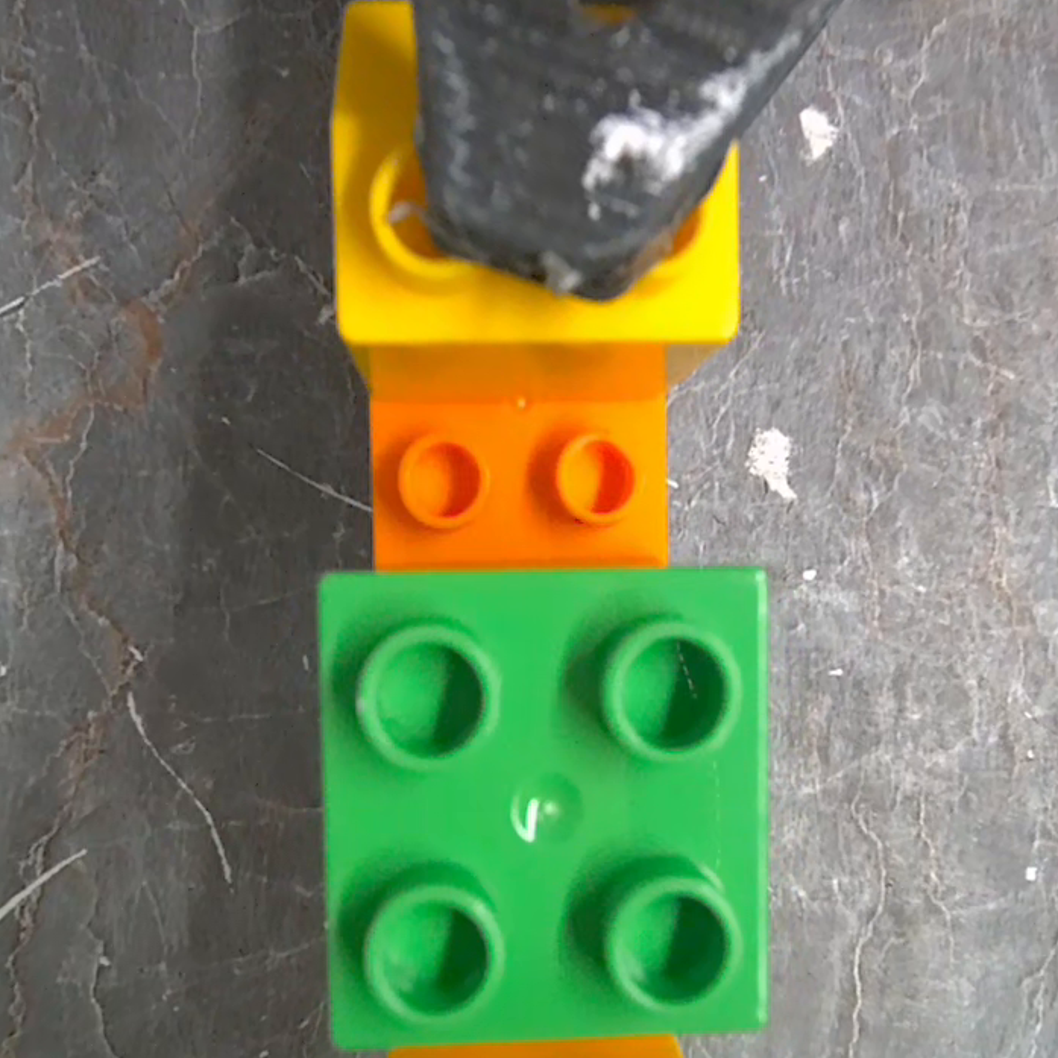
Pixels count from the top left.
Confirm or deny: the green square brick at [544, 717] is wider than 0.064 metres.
no
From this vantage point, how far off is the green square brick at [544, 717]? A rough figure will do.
8 centimetres
